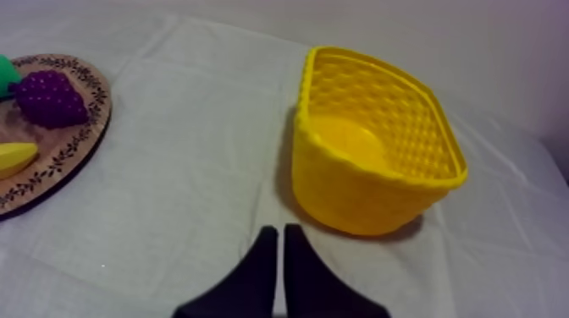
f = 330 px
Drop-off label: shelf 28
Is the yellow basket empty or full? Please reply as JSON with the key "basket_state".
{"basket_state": "empty"}
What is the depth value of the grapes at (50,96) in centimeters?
28.9cm
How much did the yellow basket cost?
Can't tell from the photo.
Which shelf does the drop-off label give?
The drop-off label gives shelf 28.
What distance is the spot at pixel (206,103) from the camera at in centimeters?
41.4cm
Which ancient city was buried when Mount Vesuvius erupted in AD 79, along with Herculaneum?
Pompeii
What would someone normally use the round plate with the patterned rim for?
It is normally used for holding or serving food.
